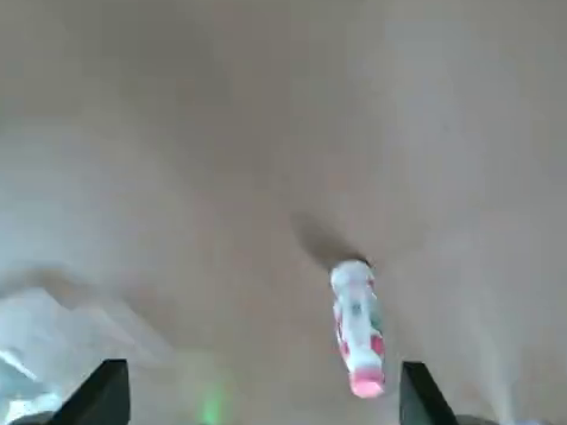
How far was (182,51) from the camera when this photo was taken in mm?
503

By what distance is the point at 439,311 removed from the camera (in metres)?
0.81

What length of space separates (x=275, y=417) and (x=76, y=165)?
2.577ft

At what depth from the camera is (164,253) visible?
71.5cm

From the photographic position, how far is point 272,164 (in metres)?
0.60

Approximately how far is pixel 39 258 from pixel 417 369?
0.73 m

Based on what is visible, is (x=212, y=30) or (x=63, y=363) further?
(x=63, y=363)

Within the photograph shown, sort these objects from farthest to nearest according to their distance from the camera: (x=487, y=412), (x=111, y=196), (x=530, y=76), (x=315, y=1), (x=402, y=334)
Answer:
(x=487, y=412) > (x=402, y=334) > (x=111, y=196) > (x=530, y=76) > (x=315, y=1)

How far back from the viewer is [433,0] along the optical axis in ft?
1.52

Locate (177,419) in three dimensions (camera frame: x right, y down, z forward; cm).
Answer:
(-25.7, 50.5, 111.5)

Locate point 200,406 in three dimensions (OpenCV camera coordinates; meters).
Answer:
(-0.193, 0.452, 1.065)

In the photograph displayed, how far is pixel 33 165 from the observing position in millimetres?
606

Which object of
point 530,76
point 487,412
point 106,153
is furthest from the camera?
point 487,412

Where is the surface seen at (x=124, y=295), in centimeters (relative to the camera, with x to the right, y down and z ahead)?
(-27.1, 14.1, 78.7)

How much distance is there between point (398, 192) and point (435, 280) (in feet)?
0.69

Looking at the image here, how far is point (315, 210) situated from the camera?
654 mm

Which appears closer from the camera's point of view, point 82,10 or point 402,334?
point 82,10

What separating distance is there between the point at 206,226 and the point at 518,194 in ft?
1.45

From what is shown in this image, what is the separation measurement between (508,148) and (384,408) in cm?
73.3

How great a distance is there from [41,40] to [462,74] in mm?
463

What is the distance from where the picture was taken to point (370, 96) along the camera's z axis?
536mm

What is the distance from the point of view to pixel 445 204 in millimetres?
645

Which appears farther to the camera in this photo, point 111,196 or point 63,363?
point 63,363
